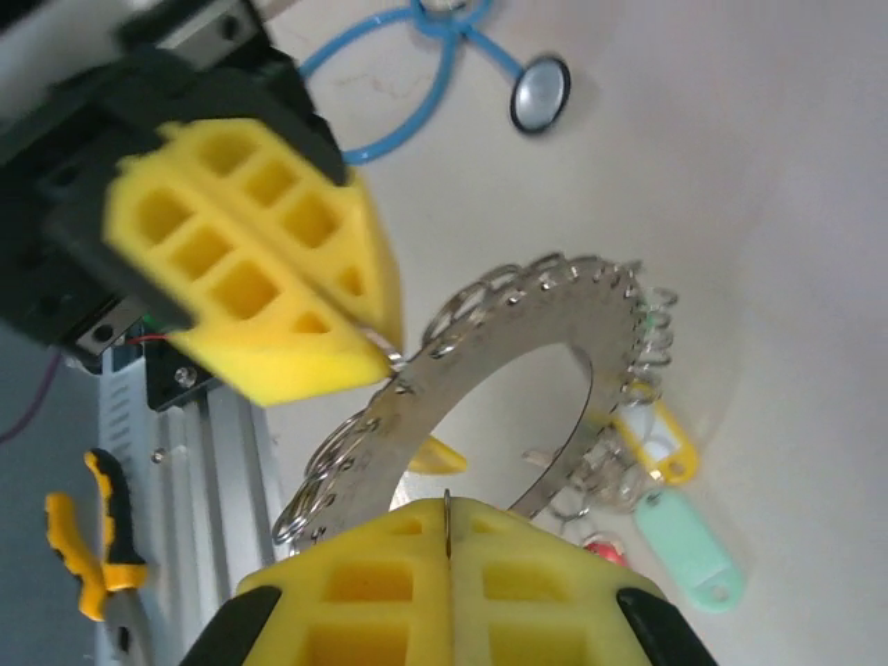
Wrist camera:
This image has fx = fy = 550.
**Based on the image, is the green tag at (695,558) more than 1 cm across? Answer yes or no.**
Yes.

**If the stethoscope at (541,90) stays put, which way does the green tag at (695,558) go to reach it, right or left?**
Left.

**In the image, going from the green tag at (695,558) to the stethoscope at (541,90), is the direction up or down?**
Up.

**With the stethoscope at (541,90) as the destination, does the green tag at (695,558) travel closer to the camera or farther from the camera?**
Farther.

